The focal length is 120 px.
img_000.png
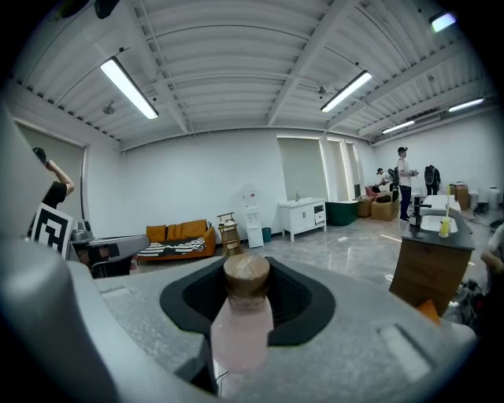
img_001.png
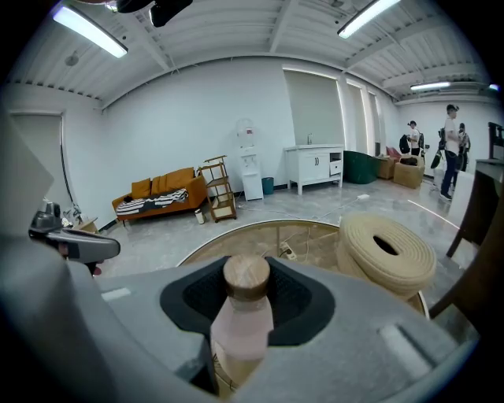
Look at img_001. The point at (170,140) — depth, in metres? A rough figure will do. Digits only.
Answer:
1.8
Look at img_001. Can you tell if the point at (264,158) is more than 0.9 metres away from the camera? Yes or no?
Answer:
yes
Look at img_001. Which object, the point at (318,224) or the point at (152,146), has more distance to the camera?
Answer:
point at (152,146)
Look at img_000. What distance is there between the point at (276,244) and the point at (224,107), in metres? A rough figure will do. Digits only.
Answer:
2.9
